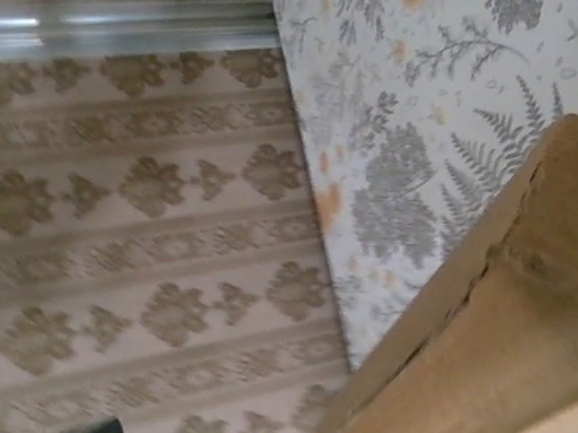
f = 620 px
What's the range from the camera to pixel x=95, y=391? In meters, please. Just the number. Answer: 0.630
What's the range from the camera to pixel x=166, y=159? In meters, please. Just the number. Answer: 0.700
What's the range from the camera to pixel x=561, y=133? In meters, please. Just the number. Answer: 0.097
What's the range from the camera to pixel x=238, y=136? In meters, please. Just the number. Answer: 0.727
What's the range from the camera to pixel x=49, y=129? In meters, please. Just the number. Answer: 0.676
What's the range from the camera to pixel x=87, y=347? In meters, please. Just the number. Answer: 0.637
